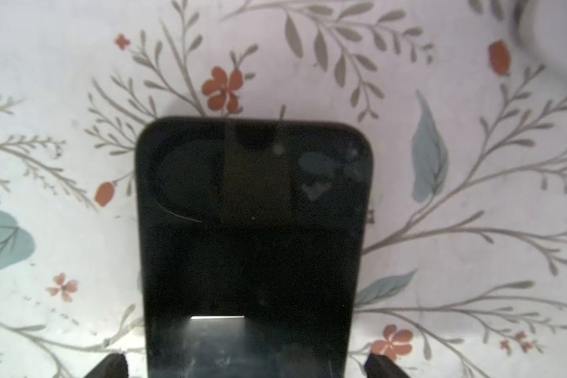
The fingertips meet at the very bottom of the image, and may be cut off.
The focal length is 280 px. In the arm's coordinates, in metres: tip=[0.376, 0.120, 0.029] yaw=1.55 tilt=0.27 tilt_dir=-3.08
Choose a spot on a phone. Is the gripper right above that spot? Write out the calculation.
Phone: at (255, 191)
Spot straight below the gripper: (245, 359)
Error right in the image ~ 0.003 m
Error up in the image ~ 0.057 m
Image right, in the arm's axes = (cos(yaw), sin(yaw)) = (cos(1.55), sin(1.55)) = (0.021, 1.000)
Image up, in the arm's axes = (-sin(yaw), cos(yaw)) = (-1.000, 0.021)
Move = error right * image right + error up * image up = 0.003 * (0.021, 1.000) + 0.057 * (-1.000, 0.021) = (-0.057, 0.004) m
Goal = tip + move = (0.376, 0.120) + (-0.057, 0.004) = (0.319, 0.124) m
Distance to move = sqrt((-0.057)**2 + 0.004**2) = 0.057 m
Lined up (within 0.02 m)? 0.057 >= 0.02, so no
